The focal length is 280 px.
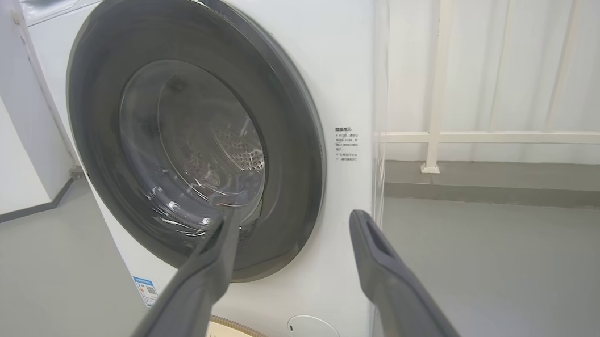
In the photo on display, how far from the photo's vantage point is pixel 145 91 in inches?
17.57

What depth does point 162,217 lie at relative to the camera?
52.3 cm

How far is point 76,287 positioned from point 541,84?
5.489ft

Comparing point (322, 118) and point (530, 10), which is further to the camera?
point (530, 10)

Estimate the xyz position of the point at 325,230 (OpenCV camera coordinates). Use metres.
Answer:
(0.037, 0.093, 0.420)

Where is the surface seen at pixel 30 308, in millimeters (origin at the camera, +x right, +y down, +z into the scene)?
(-762, 400, 713)

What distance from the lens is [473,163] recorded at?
1205mm

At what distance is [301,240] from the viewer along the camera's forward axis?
0.39 m

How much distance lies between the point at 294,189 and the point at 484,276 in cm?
64.2

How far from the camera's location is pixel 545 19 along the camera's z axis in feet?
3.00

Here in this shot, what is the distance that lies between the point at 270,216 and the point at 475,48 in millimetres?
1017

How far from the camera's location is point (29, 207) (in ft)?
4.16

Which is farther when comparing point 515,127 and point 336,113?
point 515,127

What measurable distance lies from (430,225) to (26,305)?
4.142 ft

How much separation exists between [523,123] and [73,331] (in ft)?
5.13

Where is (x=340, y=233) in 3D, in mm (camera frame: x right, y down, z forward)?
(58, 96, 413)

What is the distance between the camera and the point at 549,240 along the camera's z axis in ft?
2.73

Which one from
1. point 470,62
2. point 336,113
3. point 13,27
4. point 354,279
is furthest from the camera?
point 13,27

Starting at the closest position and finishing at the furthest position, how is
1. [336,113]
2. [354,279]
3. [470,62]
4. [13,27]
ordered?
[336,113], [354,279], [470,62], [13,27]

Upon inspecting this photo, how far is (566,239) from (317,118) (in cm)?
93.7

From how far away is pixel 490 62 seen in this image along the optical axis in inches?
39.66

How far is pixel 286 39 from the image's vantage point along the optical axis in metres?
0.34
